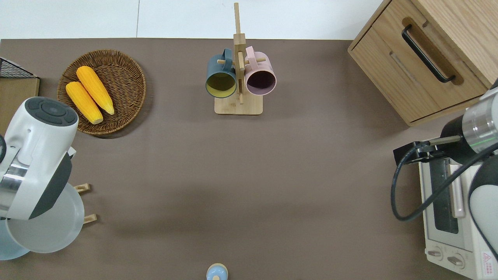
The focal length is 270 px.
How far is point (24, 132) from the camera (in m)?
0.38
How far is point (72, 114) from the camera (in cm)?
42.6
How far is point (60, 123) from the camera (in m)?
0.40
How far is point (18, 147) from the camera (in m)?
0.39
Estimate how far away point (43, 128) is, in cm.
38.3
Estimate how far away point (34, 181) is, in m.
0.36
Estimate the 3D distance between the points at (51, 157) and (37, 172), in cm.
2.8
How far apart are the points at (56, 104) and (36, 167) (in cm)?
10.7
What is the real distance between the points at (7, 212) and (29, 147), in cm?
8.8
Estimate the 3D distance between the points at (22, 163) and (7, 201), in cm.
4.9
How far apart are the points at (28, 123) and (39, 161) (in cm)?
5.7
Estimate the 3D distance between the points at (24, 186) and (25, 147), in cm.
5.3
